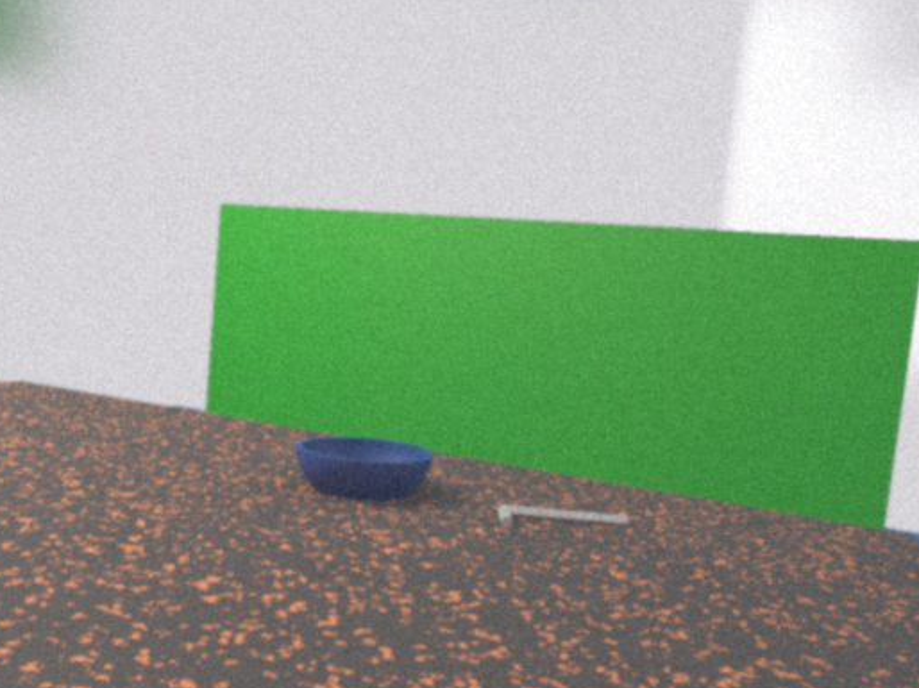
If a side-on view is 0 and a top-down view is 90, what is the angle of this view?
Roughly 2 deg.
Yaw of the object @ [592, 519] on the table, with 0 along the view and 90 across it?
Roughly 89 deg.
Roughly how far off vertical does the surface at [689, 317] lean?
Roughly 0 deg.
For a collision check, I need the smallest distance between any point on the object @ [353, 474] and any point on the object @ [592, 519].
Roughly 0.060 meters.
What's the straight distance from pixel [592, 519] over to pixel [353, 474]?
Roughly 0.164 meters.
